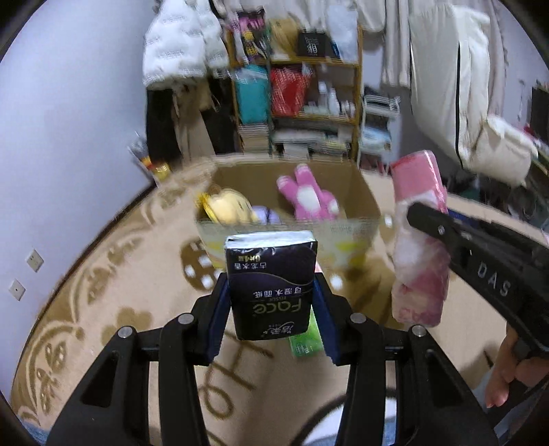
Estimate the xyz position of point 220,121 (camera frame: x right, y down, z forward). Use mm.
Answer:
(-316, -640, 1185)

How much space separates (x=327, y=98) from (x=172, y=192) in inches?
38.68

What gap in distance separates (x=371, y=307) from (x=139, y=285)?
0.377 metres

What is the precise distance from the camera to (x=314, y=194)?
342 mm

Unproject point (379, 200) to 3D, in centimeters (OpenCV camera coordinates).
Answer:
(25.4, -5.5, 45.2)

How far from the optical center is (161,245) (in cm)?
36.8

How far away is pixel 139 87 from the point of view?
920 millimetres

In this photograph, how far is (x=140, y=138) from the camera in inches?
40.29

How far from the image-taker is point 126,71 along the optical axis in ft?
2.584

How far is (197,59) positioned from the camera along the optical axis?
2.225 ft

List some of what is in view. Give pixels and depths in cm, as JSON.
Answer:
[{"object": "beige patterned rug", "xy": [103, 292], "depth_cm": 28.3}, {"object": "green tissue pack", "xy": [305, 340], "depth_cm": 22.4}, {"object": "black tissue pack", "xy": [271, 281], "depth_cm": 10.1}, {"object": "yellow plush", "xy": [226, 208], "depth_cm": 25.2}, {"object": "purple toy", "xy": [264, 216], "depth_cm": 33.8}, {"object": "open cardboard box", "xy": [364, 192], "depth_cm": 30.6}]

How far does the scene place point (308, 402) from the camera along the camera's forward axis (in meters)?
0.183

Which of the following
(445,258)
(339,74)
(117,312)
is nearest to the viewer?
(445,258)

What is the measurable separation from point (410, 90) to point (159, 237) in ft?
4.855

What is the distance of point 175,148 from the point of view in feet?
3.524

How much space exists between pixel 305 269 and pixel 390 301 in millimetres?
257

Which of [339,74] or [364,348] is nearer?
[364,348]

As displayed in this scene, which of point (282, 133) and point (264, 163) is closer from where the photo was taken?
point (264, 163)
